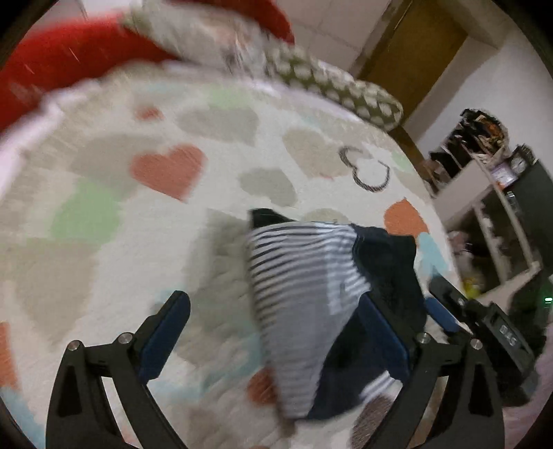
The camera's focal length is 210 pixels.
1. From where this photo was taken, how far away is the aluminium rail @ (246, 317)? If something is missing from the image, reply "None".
None
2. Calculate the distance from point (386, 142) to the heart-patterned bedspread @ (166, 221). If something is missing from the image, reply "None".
around 51.7cm
